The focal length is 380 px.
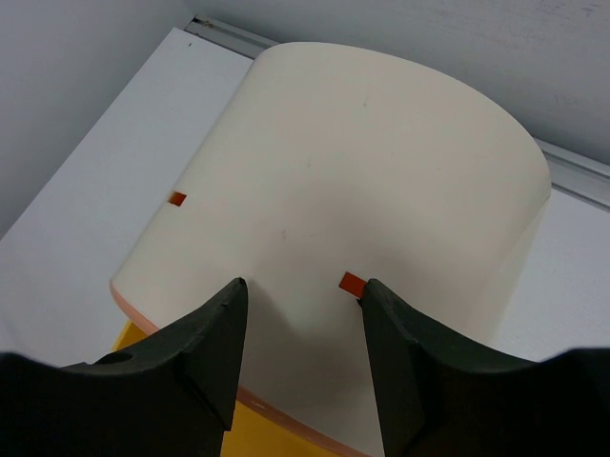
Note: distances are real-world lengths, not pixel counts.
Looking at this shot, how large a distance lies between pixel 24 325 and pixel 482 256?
63.0 centimetres

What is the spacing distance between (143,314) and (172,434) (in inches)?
4.09

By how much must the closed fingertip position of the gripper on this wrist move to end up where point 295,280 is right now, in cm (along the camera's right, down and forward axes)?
(-0.4, -0.3, 0.1)

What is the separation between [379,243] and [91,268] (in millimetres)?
513

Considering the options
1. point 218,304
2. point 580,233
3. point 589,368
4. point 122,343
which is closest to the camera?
point 589,368

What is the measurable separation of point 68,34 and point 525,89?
2.290 feet

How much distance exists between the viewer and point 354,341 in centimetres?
14.7

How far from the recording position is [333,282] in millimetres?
149

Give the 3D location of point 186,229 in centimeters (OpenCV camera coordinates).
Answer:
(-5.7, -0.1, 16.9)

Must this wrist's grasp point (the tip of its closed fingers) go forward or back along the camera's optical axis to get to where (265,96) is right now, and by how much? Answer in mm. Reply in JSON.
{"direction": "forward", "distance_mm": 39}

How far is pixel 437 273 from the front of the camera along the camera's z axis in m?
0.153

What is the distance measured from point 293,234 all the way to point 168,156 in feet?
1.532

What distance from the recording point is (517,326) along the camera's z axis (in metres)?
0.340

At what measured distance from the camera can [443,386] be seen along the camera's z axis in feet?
0.204

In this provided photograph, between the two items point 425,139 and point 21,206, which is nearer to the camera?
point 425,139

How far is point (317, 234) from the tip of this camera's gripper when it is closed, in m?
0.022

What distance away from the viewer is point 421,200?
155 mm

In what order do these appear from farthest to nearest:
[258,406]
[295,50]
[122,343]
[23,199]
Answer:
[23,199], [122,343], [295,50], [258,406]

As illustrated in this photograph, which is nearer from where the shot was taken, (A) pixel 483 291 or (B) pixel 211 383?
(B) pixel 211 383

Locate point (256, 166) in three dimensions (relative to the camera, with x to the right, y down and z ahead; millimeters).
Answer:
(-25, -30, 169)

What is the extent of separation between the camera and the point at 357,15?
1.443 ft

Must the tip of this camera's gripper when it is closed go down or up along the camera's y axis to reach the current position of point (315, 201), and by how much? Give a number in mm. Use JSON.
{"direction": "up", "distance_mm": 35}

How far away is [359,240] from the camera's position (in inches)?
5.99

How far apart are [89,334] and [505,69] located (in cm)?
58.7

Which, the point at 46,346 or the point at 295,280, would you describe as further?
the point at 46,346

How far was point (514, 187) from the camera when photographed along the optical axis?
0.166 metres

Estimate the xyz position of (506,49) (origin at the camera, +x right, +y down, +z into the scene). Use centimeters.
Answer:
(18.6, -17.6, 35.4)
